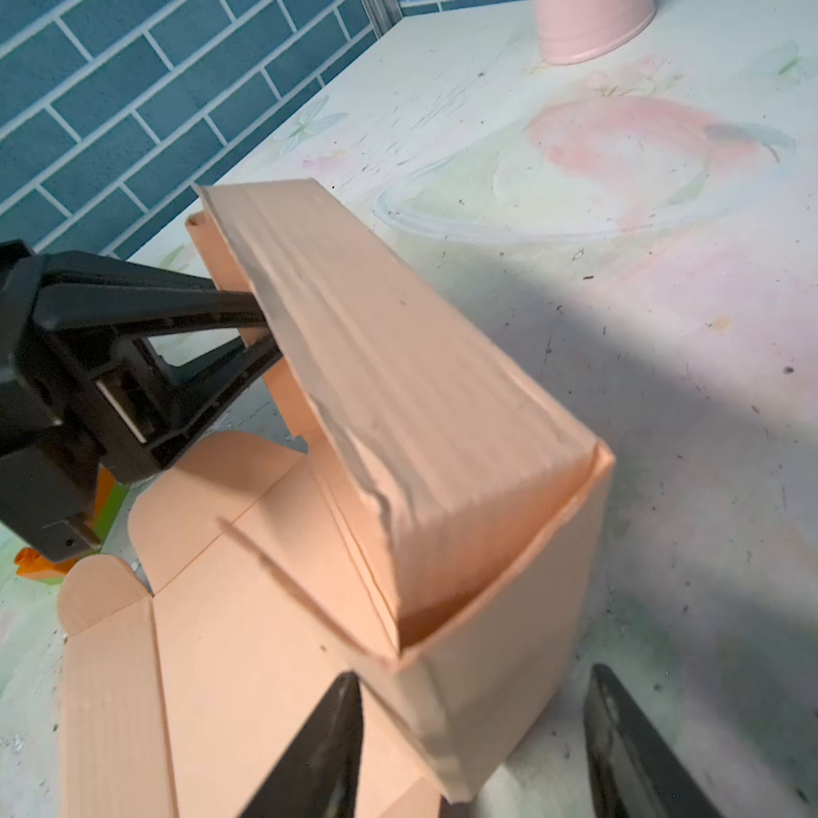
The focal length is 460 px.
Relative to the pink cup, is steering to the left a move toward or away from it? away from
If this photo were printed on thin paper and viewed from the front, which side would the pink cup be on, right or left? right
